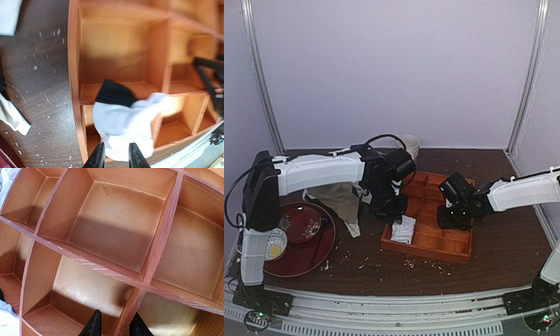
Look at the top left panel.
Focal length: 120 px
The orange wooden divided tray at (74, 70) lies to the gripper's left.
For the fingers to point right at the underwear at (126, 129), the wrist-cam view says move up.
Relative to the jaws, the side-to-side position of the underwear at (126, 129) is 8 millimetres to the right.
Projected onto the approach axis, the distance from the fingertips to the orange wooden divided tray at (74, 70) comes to 22 millimetres.
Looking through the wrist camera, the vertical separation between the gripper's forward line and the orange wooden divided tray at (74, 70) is 62 millimetres up.
